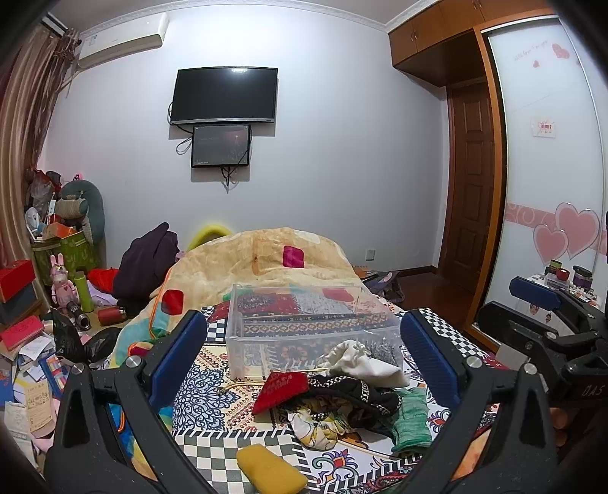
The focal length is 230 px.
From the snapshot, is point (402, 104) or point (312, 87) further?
point (402, 104)

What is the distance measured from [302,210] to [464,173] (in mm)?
1616

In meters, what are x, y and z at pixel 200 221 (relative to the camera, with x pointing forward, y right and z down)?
(1.546, -0.743, -0.170)

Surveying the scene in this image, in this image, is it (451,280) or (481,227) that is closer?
(481,227)

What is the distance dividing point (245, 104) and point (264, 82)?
22.0 cm

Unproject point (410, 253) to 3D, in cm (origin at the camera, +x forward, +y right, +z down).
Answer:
(217.9, 106.5, 7.7)

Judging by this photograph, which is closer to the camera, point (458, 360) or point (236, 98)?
point (458, 360)

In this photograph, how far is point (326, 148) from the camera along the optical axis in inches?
65.56

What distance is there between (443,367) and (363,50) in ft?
7.719

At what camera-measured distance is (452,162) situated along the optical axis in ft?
6.295

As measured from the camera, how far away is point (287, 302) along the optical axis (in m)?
0.499

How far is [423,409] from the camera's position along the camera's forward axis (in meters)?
0.199

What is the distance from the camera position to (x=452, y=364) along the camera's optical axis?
2.48 inches

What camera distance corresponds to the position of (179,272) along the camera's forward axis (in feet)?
2.481

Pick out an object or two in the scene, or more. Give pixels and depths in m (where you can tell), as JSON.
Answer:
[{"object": "clear plastic box", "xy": [304, 323]}, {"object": "yellow sponge", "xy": [269, 469]}, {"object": "patterned bedspread", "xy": [213, 384], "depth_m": 0.258}, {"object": "wall-mounted black television", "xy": [224, 95], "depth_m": 1.283}]

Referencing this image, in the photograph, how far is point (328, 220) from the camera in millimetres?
1829

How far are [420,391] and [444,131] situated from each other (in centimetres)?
256.3

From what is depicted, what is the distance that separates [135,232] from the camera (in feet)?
4.589
